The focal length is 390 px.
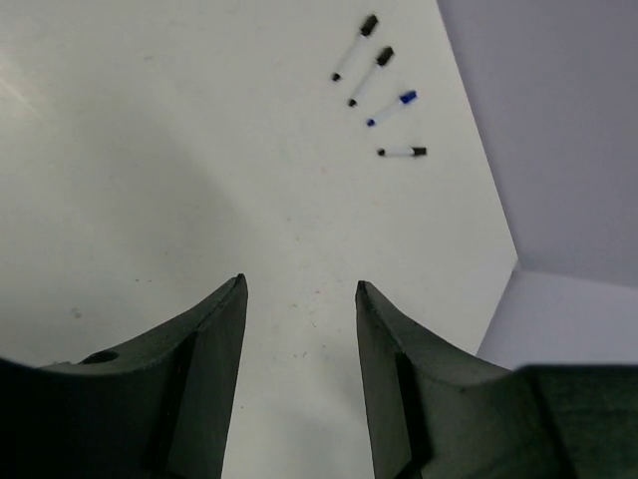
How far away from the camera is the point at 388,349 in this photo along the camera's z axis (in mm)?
85

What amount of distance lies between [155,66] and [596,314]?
944mm

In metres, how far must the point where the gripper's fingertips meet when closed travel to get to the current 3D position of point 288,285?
0.31

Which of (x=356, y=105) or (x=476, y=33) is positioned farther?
(x=476, y=33)

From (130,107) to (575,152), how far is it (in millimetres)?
685

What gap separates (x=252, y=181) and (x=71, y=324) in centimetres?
20.7

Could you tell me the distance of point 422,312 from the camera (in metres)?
0.68

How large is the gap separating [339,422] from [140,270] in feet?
1.22

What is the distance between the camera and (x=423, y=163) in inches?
24.44

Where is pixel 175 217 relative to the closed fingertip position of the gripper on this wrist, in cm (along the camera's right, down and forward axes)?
(-12.3, -4.0, 20.5)

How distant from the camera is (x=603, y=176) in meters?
0.67

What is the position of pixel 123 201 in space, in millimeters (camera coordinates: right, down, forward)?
(-161, -34, 321)

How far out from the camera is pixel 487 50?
59.8 cm

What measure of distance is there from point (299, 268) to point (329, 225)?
0.07 m

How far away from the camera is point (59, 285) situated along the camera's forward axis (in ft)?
0.98

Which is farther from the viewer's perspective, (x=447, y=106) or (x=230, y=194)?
(x=447, y=106)

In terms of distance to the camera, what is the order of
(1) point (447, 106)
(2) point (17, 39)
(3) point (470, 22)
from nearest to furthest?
1. (2) point (17, 39)
2. (3) point (470, 22)
3. (1) point (447, 106)

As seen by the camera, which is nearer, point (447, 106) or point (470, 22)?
point (470, 22)

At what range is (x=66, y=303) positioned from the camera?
0.30 meters

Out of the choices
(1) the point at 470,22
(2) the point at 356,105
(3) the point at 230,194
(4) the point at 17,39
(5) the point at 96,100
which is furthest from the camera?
(1) the point at 470,22

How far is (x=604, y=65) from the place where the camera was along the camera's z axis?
0.53m

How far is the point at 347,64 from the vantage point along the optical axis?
0.48 m

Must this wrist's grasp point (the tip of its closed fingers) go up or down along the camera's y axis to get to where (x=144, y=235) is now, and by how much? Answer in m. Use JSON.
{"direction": "up", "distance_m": 0.024}

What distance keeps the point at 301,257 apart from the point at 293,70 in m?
0.21

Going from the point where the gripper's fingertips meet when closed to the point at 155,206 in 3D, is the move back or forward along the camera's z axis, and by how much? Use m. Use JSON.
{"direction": "forward", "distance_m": 0.190}

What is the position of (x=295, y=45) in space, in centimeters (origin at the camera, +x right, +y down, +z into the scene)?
(-2.4, -21.3, 42.1)

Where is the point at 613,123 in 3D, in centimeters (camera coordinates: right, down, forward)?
(45.0, -18.1, 58.7)
